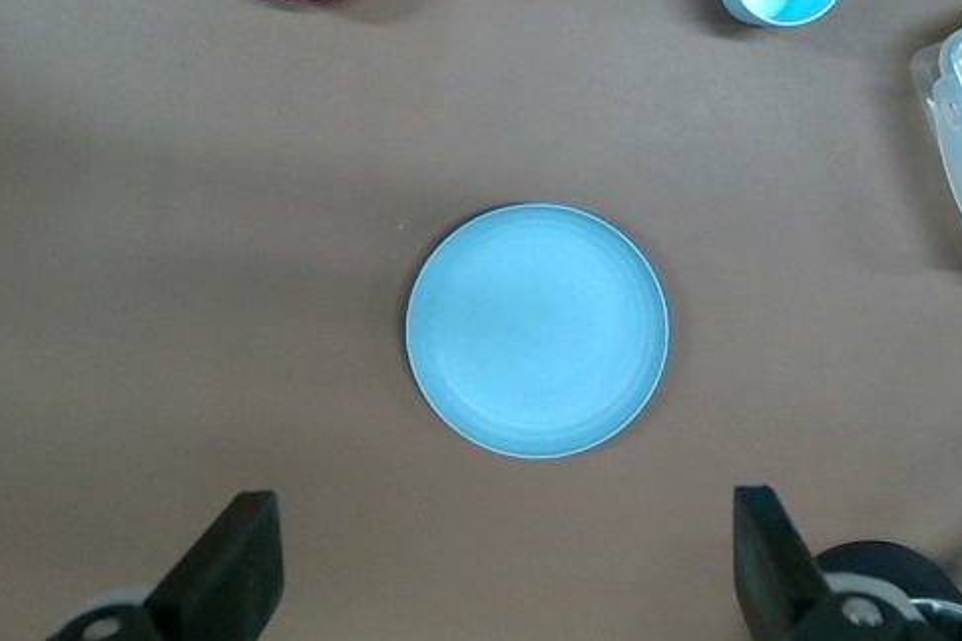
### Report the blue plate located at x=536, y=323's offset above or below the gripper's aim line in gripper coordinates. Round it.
Shift 7 cm down.

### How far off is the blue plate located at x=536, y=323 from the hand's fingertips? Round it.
Estimated at 44 cm.

